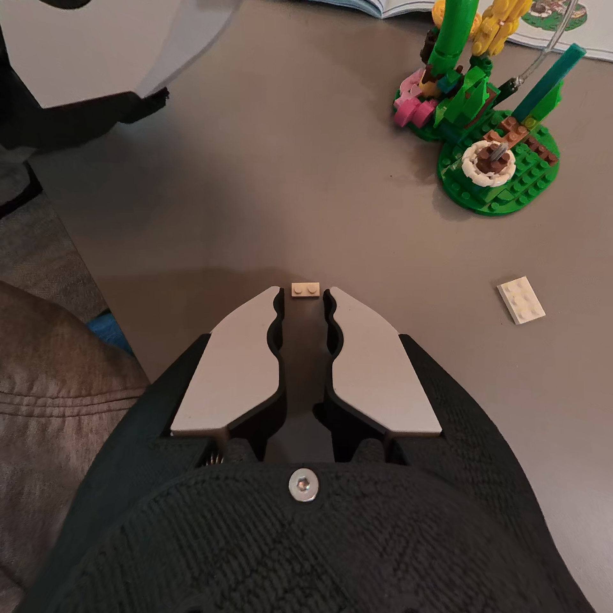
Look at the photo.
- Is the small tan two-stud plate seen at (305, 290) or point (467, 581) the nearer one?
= point (467, 581)
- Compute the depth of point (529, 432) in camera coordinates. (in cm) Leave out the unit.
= 13.6
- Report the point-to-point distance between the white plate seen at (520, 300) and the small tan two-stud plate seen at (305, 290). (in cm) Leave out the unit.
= 12.1
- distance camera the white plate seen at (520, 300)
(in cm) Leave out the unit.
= 14.4
